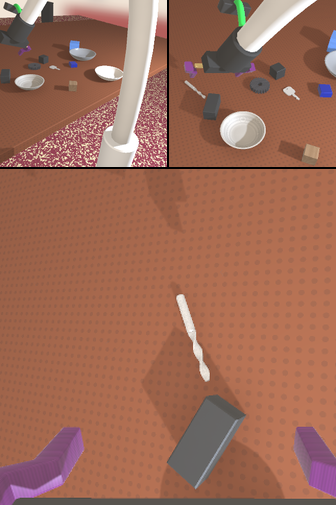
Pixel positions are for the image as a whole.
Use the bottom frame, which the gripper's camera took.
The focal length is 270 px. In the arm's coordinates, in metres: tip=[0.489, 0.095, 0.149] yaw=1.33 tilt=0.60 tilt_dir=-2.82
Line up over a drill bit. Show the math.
Drill bit: at (193, 336)
Where the gripper would land if it went straight down: (226, 420)
Gap right in the picture: about -0.036 m
Gap up in the picture: about 0.068 m
Picture right, in the arm's axes = (cos(yaw), sin(yaw)) = (cos(1.33), sin(1.33)) = (0.238, 0.971)
Picture up, in the arm's axes = (-sin(yaw), cos(yaw)) = (-0.971, 0.238)
Move = gap right * picture right + gap up * picture up = -0.036 * (0.238, 0.971) + 0.068 * (-0.971, 0.238) = (-0.075, -0.019) m
Target = tip + move = (0.489, 0.095) + (-0.075, -0.019) = (0.414, 0.076) m
Length of the move = sqrt((-0.075)^2 + (-0.019)^2) = 0.077 m
Lined up to begin with (within 0.02 m)? 0.077 >= 0.02, so no
